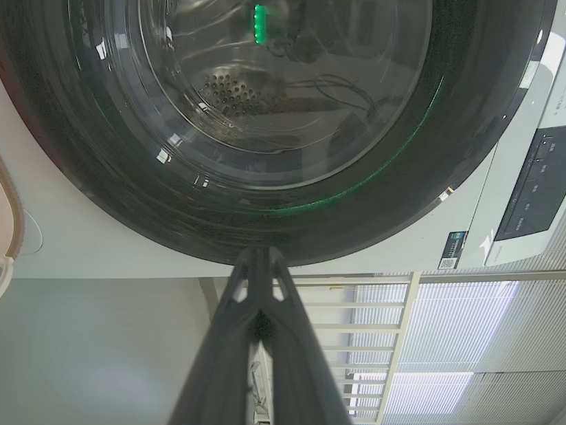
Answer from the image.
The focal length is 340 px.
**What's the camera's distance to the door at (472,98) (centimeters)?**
32.2

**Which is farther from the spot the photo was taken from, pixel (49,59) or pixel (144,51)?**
pixel (144,51)

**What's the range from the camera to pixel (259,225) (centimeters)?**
40.7

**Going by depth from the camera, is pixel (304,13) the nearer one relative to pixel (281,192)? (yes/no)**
yes

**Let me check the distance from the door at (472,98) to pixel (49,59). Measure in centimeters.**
39.5

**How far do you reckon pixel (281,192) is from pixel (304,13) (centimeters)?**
19.4

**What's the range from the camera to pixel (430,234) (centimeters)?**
44.5

